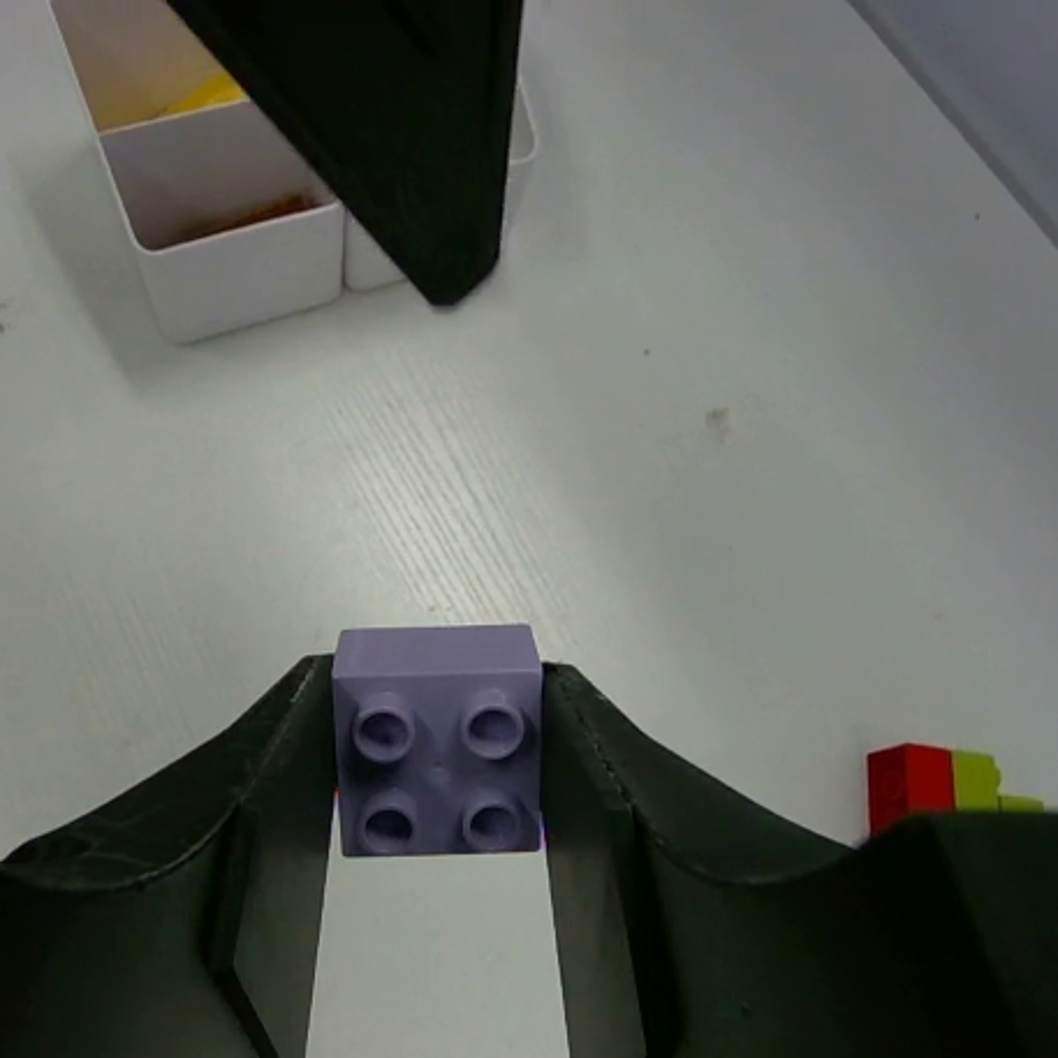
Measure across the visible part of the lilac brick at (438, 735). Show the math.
True size: about 3.4 cm
Endpoints: (436, 629), (441, 853)
Apparent size = sqrt((441 - 436)^2 + (853 - 629)^2) = 224 px
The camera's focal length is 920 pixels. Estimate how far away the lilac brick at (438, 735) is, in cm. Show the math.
Distance from the camera = focal length * true size / apparent size = 920 * 3.4 / 224 = 14.0 cm
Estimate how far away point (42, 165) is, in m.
0.469
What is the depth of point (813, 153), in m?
0.533
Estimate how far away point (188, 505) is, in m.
0.411
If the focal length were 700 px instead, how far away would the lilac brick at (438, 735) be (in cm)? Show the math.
Distance from the camera = focal length * true size / apparent size = 700 * 3.4 / 224 = 10.6 cm
